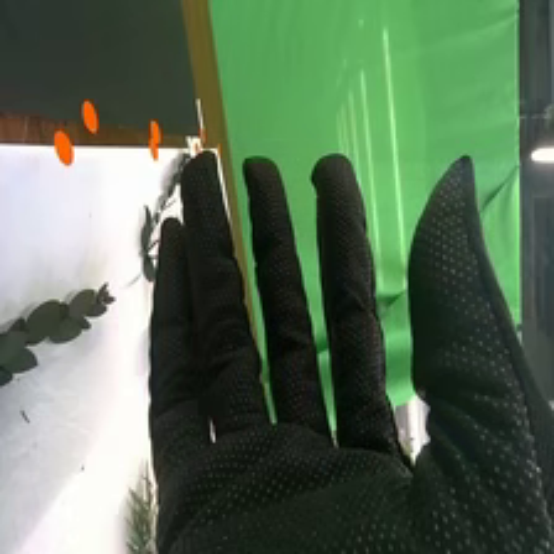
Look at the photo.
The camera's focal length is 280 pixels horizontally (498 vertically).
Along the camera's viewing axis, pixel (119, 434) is 0.211 m out.
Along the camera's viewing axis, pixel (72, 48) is 0.206 m out.
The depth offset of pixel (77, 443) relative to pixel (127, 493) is -0.034 m.
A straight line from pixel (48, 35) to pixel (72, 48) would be 0.020 m long.
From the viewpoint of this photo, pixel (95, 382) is 0.195 m away.
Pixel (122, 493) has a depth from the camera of 0.207 m.
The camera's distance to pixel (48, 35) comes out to 0.186 m.
